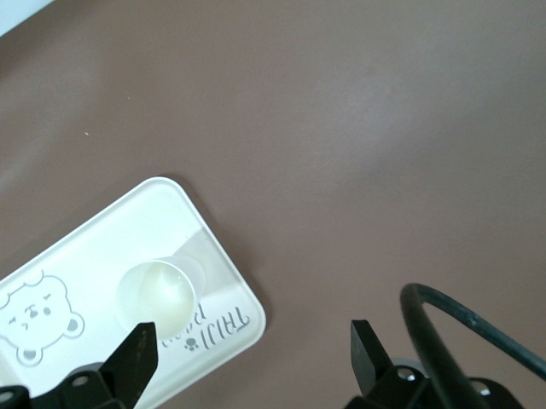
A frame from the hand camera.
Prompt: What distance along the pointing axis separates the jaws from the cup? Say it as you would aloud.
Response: Eighteen centimetres

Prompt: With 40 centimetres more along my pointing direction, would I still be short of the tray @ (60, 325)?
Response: No

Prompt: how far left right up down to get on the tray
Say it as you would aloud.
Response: Left by twenty-four centimetres and down by eleven centimetres

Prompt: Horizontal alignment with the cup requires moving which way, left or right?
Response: Left

